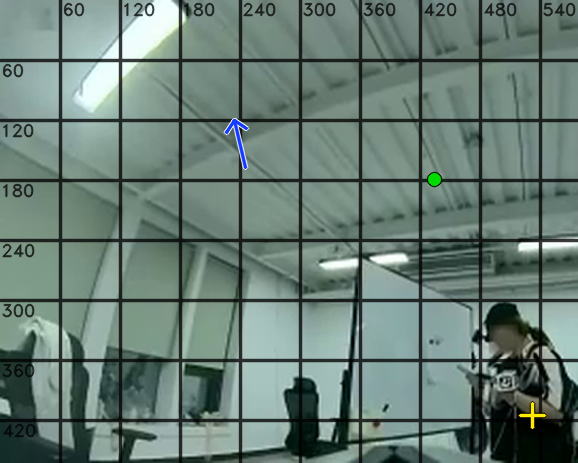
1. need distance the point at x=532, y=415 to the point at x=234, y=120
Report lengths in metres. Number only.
2.62
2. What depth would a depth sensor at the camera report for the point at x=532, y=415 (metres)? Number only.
0.86
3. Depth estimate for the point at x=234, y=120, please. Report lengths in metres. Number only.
2.51
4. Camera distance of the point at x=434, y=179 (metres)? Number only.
2.61
